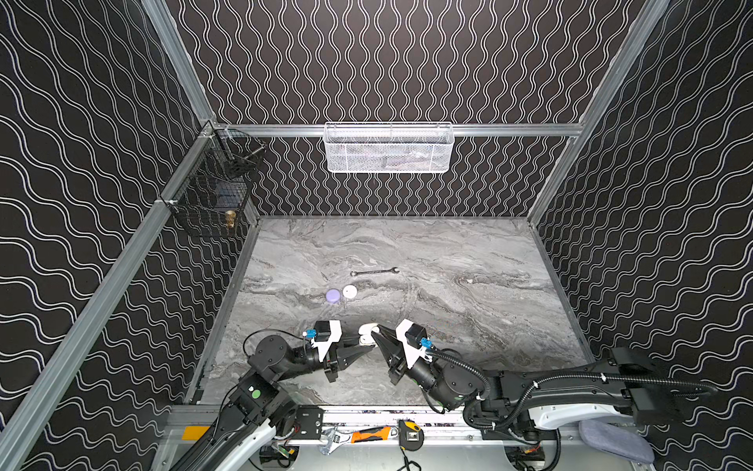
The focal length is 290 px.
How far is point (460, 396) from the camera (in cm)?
47.2
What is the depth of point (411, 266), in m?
1.078
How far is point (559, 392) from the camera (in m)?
0.476
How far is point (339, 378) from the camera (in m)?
0.837
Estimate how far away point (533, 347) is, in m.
0.896
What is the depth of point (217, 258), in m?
1.002
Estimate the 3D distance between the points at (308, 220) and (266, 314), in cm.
42.9
